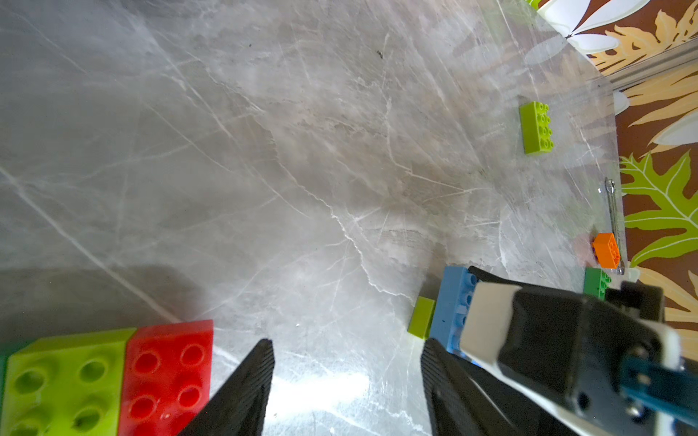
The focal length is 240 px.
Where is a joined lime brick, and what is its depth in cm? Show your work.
Location: (536, 130)
Edges: (532, 101), (540, 153)
Size in pixels = √((540 − 532)² + (153 − 101)²) = 53 px
Actual size ≈ 6.8 cm
Distance from the camera = focal length × actual size ÷ size in pixels = 240 × 6.8 ÷ 53 = 30.8 cm
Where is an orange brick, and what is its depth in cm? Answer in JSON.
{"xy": [604, 242], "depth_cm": 41.5}
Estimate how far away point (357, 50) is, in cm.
21.6
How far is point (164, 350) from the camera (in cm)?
10.5
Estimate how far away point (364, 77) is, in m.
0.22
